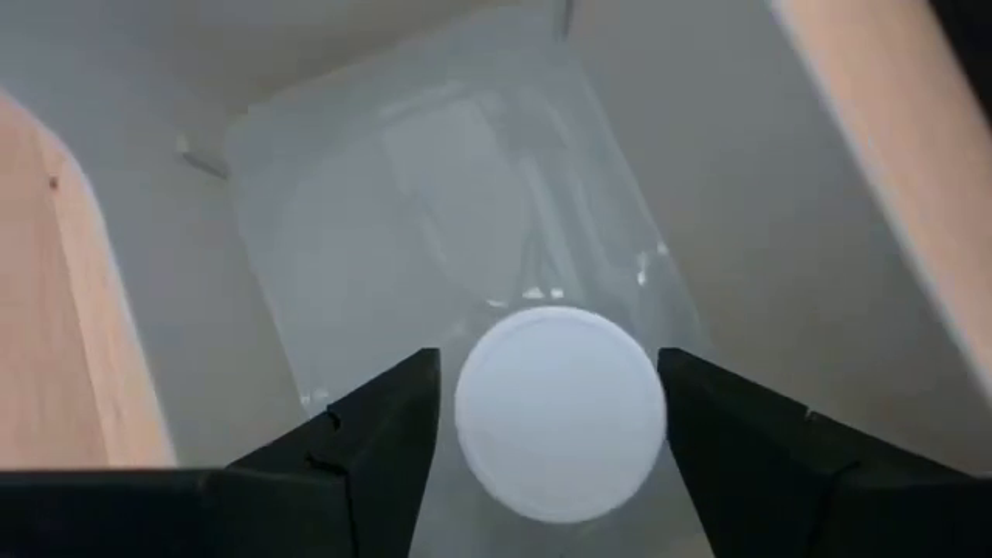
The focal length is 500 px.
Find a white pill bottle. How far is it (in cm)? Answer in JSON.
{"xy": [561, 411], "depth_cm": 8.4}
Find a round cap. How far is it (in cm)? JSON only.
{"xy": [464, 419], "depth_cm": 8.4}
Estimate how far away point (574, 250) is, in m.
0.156
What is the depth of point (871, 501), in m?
0.052
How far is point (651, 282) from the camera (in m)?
0.153
